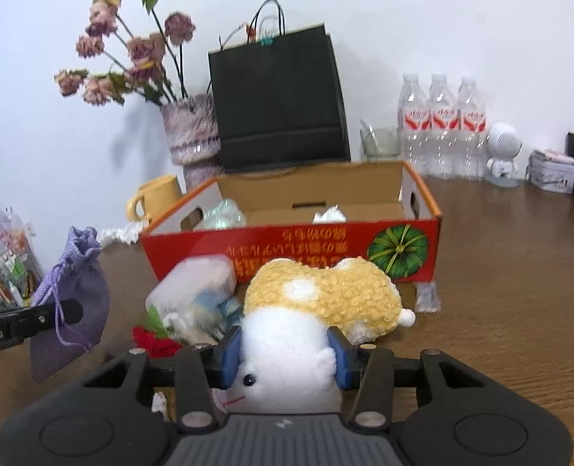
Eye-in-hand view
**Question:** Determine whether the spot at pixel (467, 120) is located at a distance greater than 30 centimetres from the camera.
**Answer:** Yes.

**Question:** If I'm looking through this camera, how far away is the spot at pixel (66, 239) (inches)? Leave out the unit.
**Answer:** 42.9

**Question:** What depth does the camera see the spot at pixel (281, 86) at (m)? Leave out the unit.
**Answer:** 0.516

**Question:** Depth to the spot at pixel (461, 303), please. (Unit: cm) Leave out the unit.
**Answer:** 23.6

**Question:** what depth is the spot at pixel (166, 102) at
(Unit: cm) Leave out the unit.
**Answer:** 61.8

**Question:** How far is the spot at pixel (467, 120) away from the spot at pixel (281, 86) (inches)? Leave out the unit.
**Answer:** 14.9

